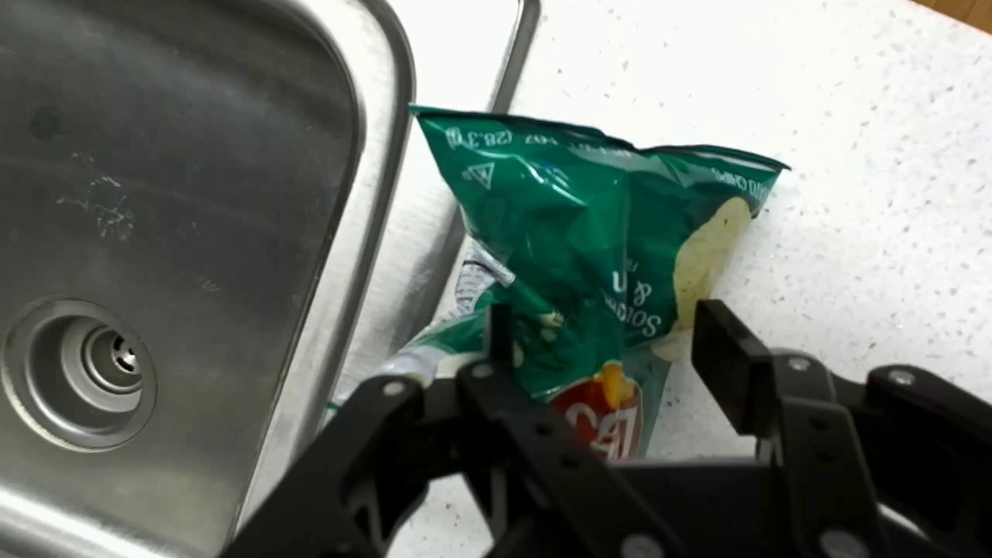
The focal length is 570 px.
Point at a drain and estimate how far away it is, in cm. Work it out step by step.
Pixel: (77, 373)
Edge pixels: (14, 326), (143, 425)
Size in the image = sqrt((143 - 14)**2 + (425 - 326)**2) = 163 px
Real size ~ 11.4 cm
Depth = focal length * real size / size in the image = 570 * 11.4 / 163 = 39.9 cm
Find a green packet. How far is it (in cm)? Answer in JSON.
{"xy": [607, 222], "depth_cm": 14.2}
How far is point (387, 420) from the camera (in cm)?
10.8
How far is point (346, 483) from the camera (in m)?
0.092
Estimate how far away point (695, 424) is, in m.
0.237
